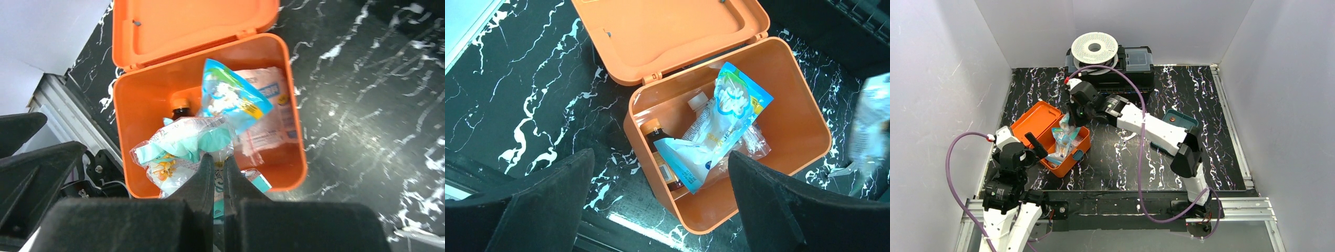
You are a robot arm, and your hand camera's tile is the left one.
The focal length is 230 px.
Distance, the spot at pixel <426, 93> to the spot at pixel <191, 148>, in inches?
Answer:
~12.5 inches
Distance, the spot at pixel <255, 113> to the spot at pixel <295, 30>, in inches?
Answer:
~6.2 inches
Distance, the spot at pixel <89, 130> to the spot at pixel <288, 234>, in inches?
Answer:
~20.8 inches
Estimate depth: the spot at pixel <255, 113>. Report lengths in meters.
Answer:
~0.269 meters
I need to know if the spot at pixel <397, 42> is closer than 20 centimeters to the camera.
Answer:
no
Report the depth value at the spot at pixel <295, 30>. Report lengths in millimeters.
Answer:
~332 millimeters
